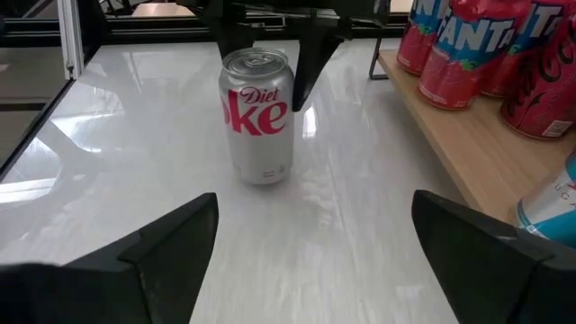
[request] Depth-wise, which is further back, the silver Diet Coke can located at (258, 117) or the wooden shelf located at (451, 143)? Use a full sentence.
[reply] Between the silver Diet Coke can located at (258, 117) and the wooden shelf located at (451, 143), the greater distance from the camera belongs to the wooden shelf.
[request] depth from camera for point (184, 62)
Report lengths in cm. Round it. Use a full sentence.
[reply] Relative to the camera, point (184, 62) sits at a depth of 49 cm.
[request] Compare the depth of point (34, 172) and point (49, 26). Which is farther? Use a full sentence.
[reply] Looking at point (34, 172) and point (49, 26), the one further back is point (49, 26).
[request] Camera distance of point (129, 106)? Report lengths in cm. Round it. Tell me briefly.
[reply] The range from the camera to point (129, 106) is 41 cm.
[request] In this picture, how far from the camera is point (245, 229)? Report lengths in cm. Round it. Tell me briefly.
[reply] The depth of point (245, 229) is 28 cm.
